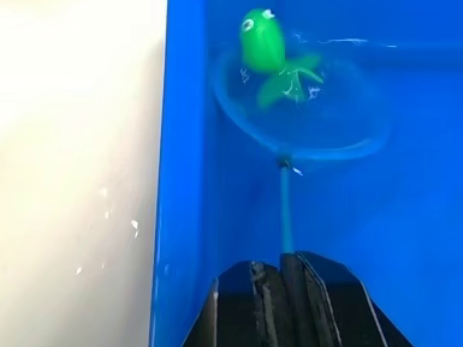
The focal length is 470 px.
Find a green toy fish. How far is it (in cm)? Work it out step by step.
Pixel: (263, 53)
Opposite edges: (264, 10), (296, 102)
Span in pixels = √((296 - 264)² + (102 - 10)²) = 97 px
Real span ≈ 3.6 cm
Depth = focal length · real span / span in pixels = 470 · 3.6 / 97 = 17.4 cm
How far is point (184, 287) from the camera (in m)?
0.095
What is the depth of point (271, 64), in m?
0.168
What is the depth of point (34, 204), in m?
0.206
